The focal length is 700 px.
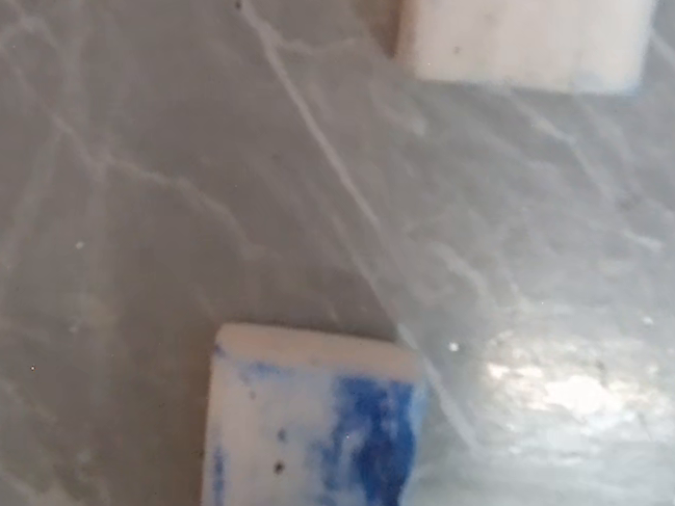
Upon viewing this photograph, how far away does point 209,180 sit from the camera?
8.3cm

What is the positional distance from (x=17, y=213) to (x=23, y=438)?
3.0cm

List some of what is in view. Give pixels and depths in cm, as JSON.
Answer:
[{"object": "white eraser", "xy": [313, 502], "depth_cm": 8.6}]

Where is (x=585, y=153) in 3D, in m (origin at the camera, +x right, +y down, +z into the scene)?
(0.029, -0.011, 0.085)

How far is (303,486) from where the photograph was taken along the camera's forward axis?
0.085 metres

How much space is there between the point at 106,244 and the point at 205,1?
0.030 metres

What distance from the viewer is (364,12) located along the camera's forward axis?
0.077m

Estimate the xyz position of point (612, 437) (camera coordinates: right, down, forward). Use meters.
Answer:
(0.037, 0.023, 0.098)

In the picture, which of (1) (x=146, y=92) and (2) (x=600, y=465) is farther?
(2) (x=600, y=465)

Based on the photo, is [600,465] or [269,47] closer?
[269,47]

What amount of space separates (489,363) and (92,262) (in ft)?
0.172

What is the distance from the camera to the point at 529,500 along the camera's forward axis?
0.101 metres

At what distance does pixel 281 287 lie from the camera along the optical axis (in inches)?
3.49

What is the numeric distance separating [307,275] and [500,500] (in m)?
0.042

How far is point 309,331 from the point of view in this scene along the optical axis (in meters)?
0.088

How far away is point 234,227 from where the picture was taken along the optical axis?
0.085m

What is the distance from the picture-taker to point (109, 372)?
92 mm
